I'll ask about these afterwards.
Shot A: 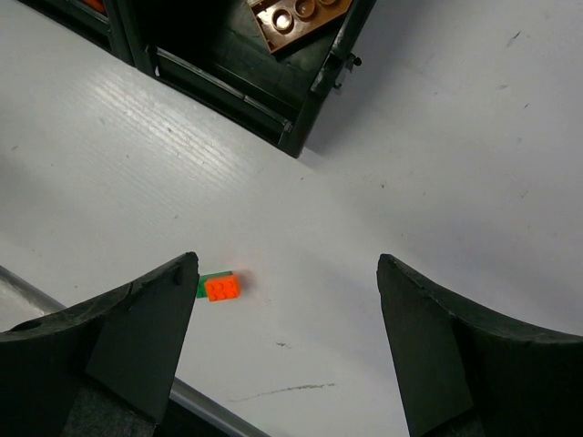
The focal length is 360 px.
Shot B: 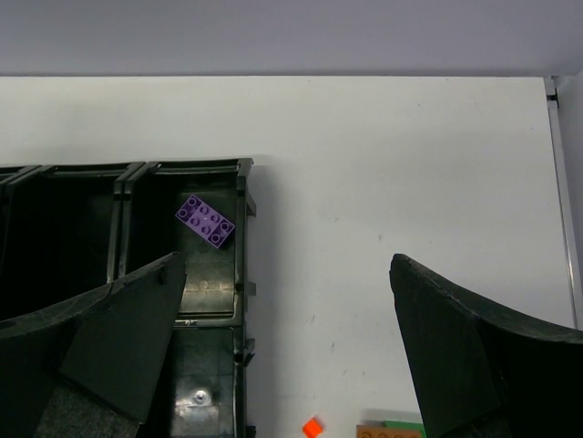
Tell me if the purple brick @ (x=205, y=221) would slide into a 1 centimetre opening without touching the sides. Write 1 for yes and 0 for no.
0
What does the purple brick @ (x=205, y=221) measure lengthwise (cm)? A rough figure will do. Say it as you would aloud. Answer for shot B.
six centimetres
